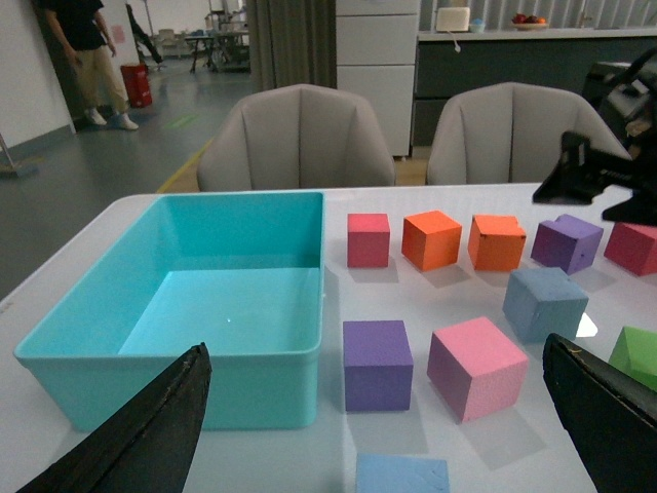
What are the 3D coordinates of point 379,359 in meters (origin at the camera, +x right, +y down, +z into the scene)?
(0.044, 0.092, 0.351)

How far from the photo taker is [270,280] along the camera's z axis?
573 mm

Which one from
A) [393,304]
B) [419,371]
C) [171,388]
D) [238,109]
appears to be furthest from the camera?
[238,109]

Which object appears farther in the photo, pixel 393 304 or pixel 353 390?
pixel 393 304

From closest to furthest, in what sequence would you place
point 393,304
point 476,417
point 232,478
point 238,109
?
1. point 232,478
2. point 476,417
3. point 393,304
4. point 238,109

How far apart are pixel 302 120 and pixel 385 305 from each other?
0.691 m

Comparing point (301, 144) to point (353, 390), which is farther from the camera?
point (301, 144)

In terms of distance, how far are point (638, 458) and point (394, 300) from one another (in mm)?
460

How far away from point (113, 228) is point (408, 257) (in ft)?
1.732

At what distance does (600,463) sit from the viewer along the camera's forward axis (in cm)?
8.2

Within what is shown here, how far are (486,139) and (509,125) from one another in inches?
2.90

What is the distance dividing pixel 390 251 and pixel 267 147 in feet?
1.866

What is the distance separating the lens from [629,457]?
75 millimetres

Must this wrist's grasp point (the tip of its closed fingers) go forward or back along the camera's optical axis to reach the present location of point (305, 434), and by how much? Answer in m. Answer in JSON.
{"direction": "forward", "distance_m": 0.261}

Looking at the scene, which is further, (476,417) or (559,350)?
(476,417)

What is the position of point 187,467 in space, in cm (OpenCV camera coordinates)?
(-3.0, 4.7, 8.8)

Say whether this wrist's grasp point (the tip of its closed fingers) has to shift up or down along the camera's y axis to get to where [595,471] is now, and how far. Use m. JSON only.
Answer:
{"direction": "down", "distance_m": 0.024}

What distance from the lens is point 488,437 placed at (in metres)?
0.356

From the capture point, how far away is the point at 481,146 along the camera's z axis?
103.3 centimetres

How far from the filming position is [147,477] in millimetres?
72

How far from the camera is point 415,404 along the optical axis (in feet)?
1.269

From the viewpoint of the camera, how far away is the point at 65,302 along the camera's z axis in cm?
37.0

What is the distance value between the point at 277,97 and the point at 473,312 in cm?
80.3

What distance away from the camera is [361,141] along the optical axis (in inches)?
38.83

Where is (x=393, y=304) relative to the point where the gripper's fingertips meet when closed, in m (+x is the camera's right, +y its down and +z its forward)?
(0.075, 0.045, 0.424)

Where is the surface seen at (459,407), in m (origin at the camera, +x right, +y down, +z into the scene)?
(0.116, 0.137, 0.361)

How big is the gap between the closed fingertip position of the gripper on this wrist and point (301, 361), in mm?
217
